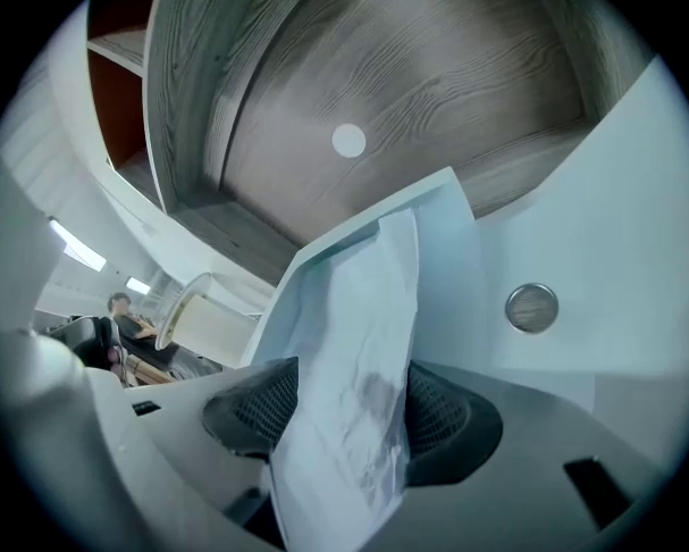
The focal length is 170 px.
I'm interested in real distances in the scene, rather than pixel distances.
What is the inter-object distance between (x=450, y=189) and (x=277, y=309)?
21.0cm

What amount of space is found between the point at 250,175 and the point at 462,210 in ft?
1.218

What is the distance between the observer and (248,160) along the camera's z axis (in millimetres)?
265

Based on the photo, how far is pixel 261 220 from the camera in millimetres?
409

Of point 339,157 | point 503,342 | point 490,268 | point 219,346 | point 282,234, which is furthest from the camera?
point 219,346

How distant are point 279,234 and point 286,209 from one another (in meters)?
0.099

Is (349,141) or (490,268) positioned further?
(349,141)

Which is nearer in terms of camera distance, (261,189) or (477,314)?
(477,314)

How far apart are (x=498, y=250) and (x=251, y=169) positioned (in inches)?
15.58

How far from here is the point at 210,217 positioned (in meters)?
0.331

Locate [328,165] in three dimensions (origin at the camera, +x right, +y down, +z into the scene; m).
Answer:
(-0.026, -0.174, 0.243)

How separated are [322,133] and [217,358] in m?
1.117

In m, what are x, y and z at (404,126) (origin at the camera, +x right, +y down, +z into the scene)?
(0.072, -0.183, 0.163)

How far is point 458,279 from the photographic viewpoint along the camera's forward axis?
0.096m

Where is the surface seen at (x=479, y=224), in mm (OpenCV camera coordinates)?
(110, -43, 115)

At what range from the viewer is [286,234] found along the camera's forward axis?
1.419ft

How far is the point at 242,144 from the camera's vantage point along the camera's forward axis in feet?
0.777

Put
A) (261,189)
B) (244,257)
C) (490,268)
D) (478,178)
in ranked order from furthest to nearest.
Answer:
(244,257)
(261,189)
(478,178)
(490,268)

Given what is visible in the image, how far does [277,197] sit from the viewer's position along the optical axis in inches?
13.03

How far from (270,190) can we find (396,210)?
0.302 m

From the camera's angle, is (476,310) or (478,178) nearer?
(476,310)

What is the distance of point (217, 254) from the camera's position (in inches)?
13.55

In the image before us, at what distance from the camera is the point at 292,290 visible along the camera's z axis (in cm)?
21.0
